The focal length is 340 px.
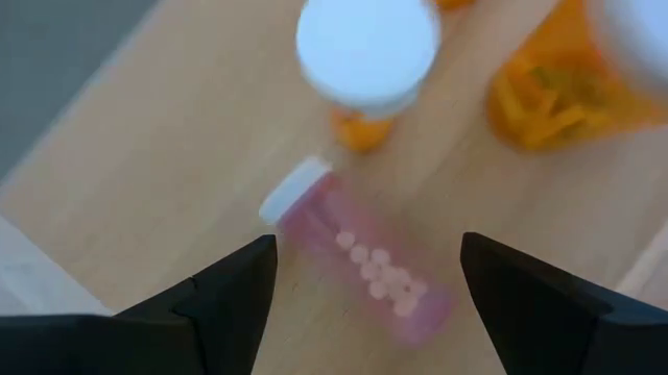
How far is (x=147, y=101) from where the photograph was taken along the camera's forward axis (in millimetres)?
125

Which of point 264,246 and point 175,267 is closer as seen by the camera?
point 264,246

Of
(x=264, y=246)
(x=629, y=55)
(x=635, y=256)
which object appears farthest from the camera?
(x=635, y=256)

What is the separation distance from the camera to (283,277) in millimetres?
118

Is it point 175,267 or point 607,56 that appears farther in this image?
point 175,267

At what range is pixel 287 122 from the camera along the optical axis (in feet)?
0.40

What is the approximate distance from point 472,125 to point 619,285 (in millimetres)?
75

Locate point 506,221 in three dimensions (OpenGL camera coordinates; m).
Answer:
(0.059, -0.011, -0.117)

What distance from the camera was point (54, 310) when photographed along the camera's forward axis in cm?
12.0

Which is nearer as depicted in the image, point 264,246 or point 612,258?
point 264,246

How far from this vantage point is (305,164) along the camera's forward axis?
0.12 m

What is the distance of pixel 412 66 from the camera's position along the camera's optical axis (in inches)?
2.40

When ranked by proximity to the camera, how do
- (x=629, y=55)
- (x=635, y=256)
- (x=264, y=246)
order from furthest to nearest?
(x=635, y=256), (x=264, y=246), (x=629, y=55)

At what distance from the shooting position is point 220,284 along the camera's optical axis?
0.07 m

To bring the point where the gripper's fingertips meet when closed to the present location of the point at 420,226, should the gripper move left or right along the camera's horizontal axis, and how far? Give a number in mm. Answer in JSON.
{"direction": "right", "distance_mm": 19}

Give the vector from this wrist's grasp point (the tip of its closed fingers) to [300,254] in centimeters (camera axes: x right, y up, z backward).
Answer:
(-2.3, -0.3, -0.9)

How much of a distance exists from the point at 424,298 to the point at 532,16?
0.11 metres

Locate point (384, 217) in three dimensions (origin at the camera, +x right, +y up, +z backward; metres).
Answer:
(0.017, -0.009, -0.119)

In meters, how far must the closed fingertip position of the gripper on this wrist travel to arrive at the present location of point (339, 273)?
0.02

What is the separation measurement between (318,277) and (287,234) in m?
0.02

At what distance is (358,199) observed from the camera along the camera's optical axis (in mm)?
120

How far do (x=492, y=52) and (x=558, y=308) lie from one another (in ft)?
0.31

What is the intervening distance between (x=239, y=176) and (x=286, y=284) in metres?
0.04

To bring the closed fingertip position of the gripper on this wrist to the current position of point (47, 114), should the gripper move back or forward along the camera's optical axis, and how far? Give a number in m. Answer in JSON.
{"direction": "forward", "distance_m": 0.055}

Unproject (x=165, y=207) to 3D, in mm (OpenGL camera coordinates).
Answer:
(-62, -6, -122)

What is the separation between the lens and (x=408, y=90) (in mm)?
61

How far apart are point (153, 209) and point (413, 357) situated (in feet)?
0.35
